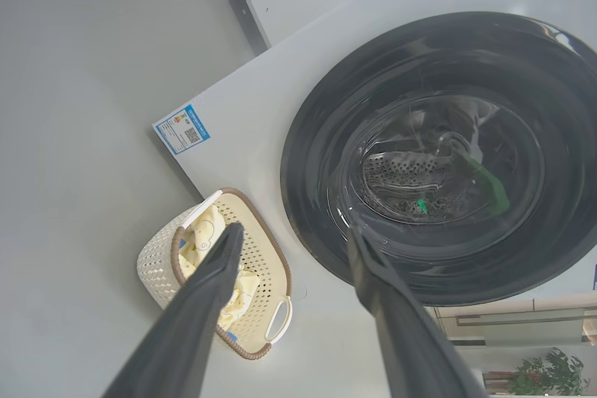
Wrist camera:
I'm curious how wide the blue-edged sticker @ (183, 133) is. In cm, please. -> ~6.6 cm
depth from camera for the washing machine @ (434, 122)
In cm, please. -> ~41.1 cm
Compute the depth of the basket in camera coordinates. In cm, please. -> ~61.3 cm
